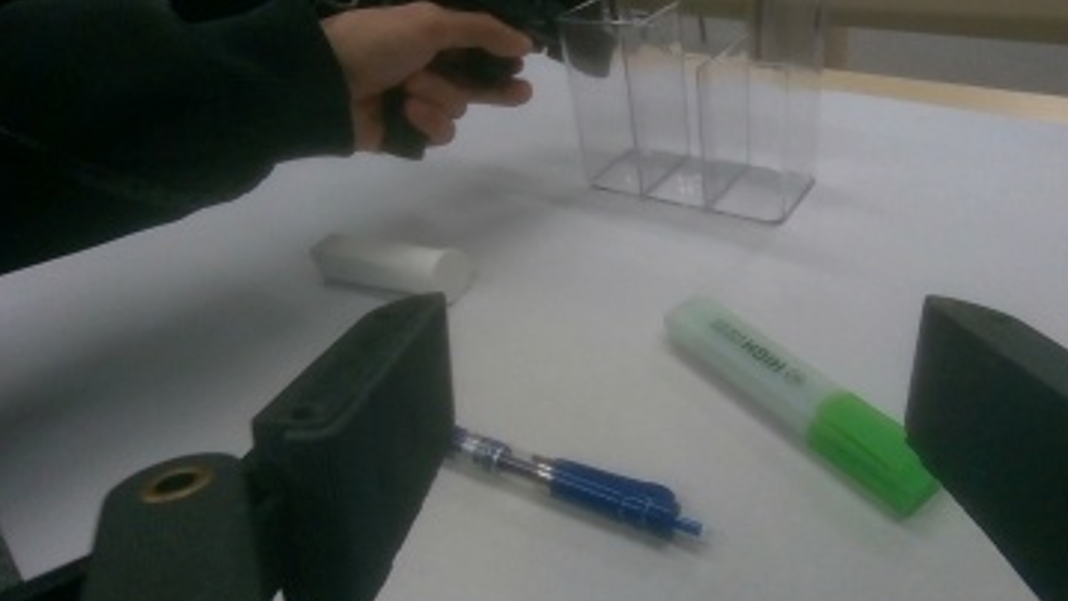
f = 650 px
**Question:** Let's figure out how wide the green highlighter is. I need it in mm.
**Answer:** 21 mm.

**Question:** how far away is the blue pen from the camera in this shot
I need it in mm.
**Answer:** 202 mm.

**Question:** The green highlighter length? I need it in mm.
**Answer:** 116 mm.

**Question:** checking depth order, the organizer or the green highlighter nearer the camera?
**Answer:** The green highlighter.

